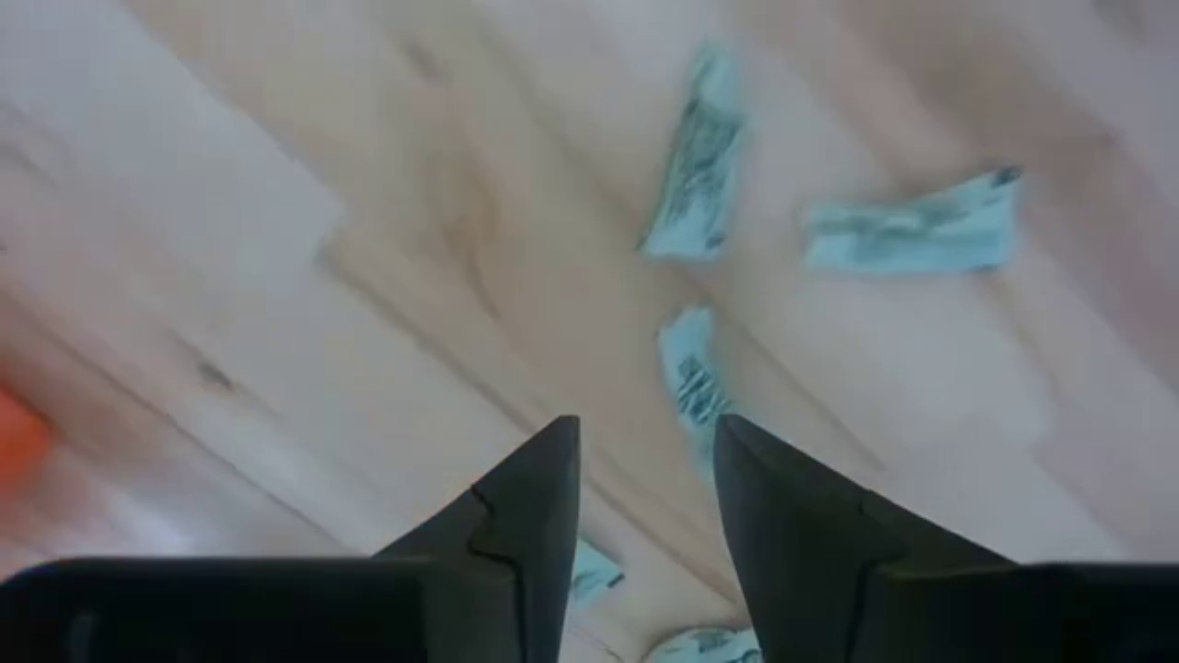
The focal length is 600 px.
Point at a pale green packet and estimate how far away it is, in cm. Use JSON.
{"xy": [689, 227], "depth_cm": 16.3}
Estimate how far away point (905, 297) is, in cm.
17.9
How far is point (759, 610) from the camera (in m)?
0.085
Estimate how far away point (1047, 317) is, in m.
0.181
